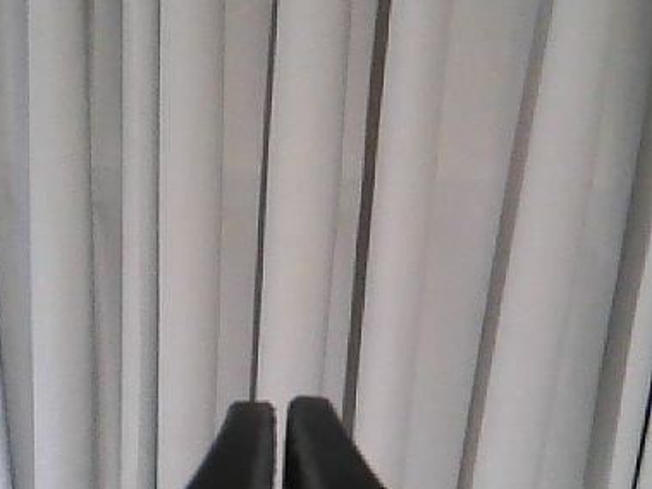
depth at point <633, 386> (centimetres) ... 88.4
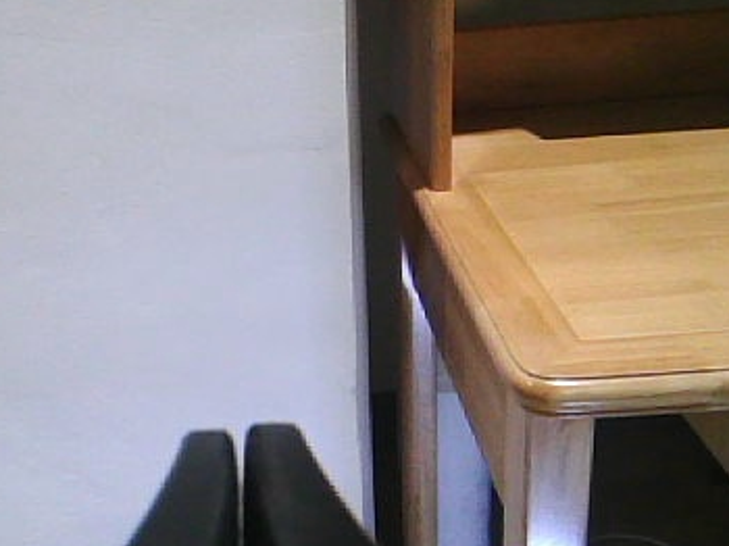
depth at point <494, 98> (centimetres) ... 102.3
